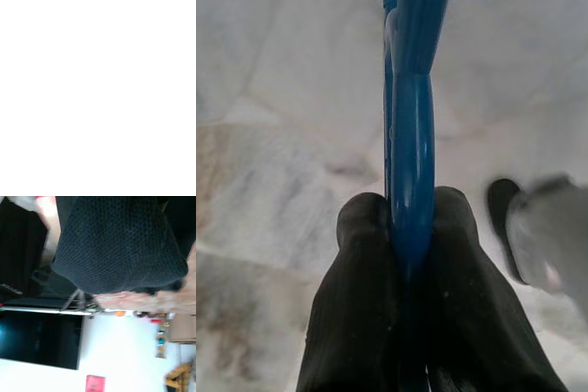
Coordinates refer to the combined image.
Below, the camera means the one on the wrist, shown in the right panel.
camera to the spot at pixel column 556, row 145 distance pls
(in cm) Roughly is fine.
59
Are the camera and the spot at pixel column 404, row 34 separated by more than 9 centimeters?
No.
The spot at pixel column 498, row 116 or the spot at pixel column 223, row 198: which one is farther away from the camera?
spot at pixel column 223, row 198
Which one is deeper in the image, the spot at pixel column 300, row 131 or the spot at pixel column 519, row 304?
spot at pixel column 300, row 131
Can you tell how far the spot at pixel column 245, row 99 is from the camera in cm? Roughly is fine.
70
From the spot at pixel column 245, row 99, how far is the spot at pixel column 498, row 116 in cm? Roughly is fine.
53
